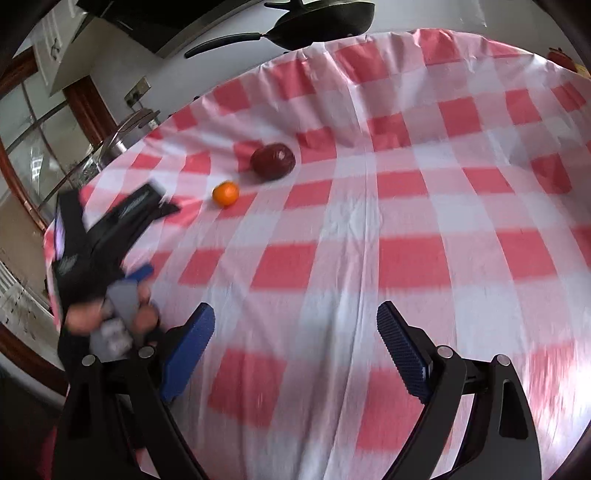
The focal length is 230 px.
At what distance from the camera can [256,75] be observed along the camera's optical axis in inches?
9.88

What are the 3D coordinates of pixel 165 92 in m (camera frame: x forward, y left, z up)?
(0.824, 0.672, 0.787)

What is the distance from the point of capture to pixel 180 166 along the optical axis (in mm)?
371

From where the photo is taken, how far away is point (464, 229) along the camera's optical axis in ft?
0.53

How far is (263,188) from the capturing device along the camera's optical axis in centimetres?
33.2

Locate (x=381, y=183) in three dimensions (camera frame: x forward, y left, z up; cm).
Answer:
(24.5, -9.8, 7.2)

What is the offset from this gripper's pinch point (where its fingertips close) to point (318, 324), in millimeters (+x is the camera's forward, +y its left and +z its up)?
(27, -14, -20)

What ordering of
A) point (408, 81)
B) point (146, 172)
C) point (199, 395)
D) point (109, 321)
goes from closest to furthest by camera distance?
point (109, 321) < point (199, 395) < point (408, 81) < point (146, 172)

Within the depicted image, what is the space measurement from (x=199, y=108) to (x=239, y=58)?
26.11 inches

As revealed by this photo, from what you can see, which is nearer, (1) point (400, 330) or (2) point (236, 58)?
(1) point (400, 330)

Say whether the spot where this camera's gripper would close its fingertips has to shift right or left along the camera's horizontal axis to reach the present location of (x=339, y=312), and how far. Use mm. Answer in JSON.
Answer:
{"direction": "right", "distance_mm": 30}

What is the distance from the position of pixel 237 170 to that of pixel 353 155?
19.8 centimetres

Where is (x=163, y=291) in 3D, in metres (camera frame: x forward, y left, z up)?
(0.248, 0.167, -0.058)

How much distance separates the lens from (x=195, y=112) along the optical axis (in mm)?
316

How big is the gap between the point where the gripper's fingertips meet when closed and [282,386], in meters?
0.06

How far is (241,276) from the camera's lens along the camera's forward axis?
21.9 centimetres

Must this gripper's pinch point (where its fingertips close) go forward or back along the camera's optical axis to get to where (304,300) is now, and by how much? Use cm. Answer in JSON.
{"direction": "forward", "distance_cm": 4.6}

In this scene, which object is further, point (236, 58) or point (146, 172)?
point (236, 58)

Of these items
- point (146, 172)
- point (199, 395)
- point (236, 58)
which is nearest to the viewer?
point (199, 395)

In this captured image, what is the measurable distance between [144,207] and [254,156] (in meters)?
0.20

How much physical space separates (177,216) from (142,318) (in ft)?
0.80

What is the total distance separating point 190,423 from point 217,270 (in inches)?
6.32

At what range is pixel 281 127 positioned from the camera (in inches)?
12.43

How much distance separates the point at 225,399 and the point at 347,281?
131mm

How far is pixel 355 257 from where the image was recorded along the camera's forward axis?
186 millimetres

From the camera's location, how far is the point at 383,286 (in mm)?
158

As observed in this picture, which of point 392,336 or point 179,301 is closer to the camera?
point 392,336
